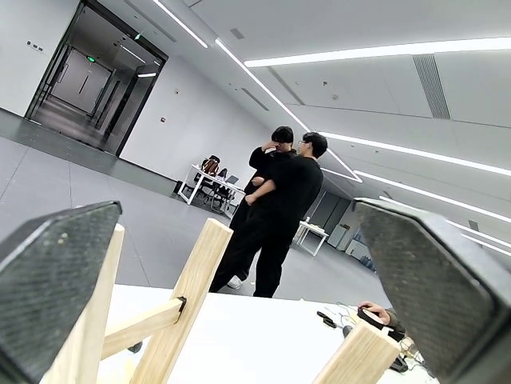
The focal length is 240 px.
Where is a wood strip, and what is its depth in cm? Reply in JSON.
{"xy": [132, 331], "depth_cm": 18.0}
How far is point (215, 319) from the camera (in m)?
0.51
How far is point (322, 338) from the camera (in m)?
0.69
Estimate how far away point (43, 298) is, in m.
0.06
